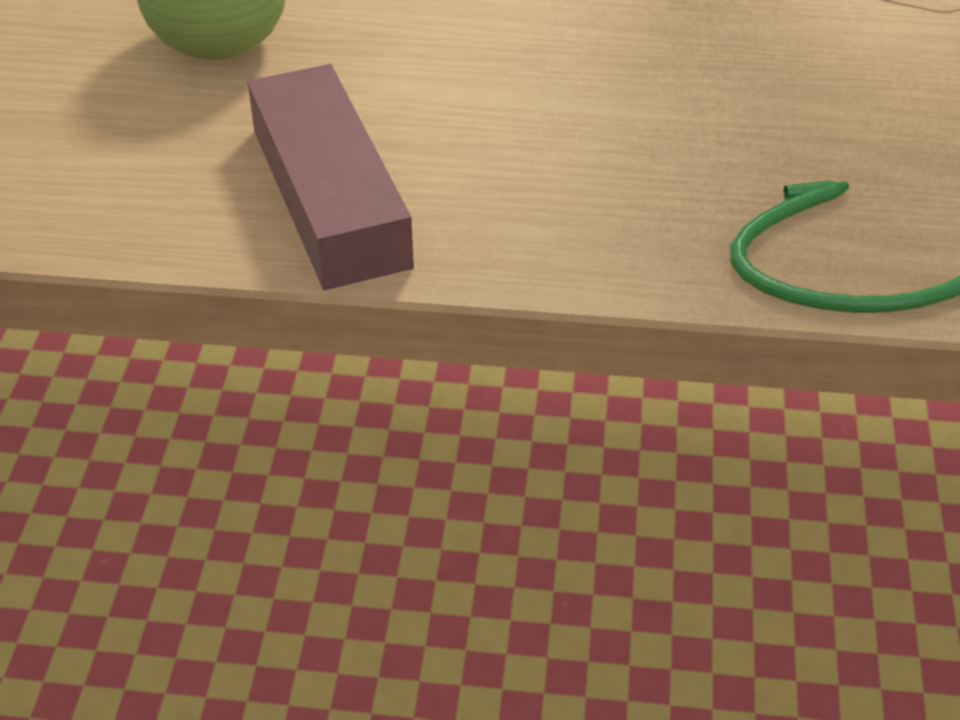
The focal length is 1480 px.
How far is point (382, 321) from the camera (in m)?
0.533
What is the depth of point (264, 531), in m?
1.273
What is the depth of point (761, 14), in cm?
66.0
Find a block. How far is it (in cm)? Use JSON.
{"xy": [331, 177], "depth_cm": 53.9}
